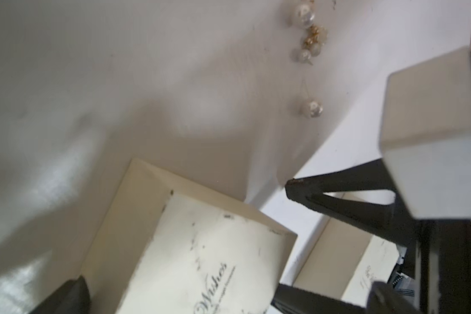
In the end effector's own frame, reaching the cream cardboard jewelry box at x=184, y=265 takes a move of 1.4 cm left, 0.7 cm up and 0.4 cm forward.
